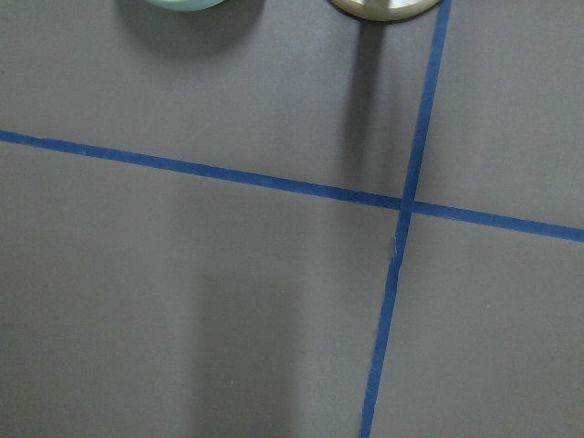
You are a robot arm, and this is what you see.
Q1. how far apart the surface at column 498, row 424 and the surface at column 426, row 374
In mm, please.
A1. The segment joining the surface at column 498, row 424 and the surface at column 426, row 374 has a length of 70 mm.

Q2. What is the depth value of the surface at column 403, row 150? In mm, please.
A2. In camera coordinates, the surface at column 403, row 150 has a depth of 352 mm.

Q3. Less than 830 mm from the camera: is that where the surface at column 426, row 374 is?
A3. yep

